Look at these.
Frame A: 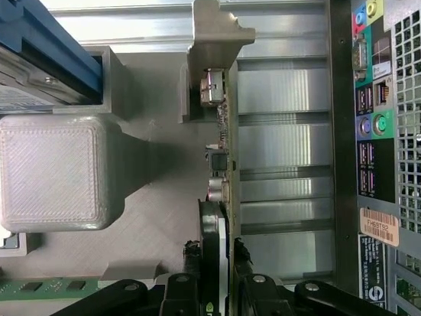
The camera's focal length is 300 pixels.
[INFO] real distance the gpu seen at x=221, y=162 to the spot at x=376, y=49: 4.7 inches.
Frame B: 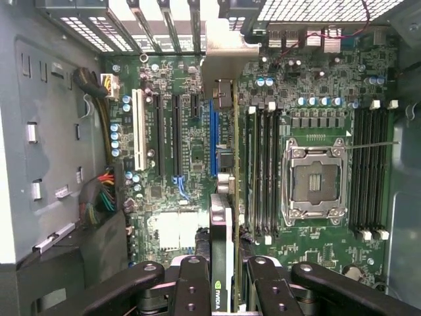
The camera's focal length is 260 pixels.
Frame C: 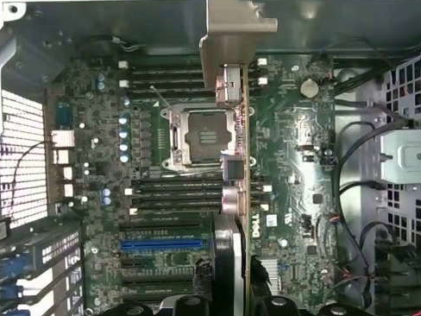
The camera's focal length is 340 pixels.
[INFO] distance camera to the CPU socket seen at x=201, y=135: 14.8 inches.
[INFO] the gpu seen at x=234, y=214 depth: 5.8 inches.
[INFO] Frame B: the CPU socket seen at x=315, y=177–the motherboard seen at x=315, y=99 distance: 3.5 inches.
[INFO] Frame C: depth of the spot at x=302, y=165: 15.0 inches.
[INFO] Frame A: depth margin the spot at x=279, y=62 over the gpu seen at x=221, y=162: 3.0 inches.
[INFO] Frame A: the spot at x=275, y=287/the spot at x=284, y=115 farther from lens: The spot at x=284, y=115.
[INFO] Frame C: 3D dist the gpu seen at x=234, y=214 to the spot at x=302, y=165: 9.9 inches.
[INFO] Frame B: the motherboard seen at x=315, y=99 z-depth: 11.3 inches.
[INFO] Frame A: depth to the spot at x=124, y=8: 8.4 inches.
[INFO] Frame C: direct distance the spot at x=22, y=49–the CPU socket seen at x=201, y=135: 7.3 inches.
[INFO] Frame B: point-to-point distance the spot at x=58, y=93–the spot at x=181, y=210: 6.7 inches.
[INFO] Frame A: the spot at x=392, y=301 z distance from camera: 8.1 inches.
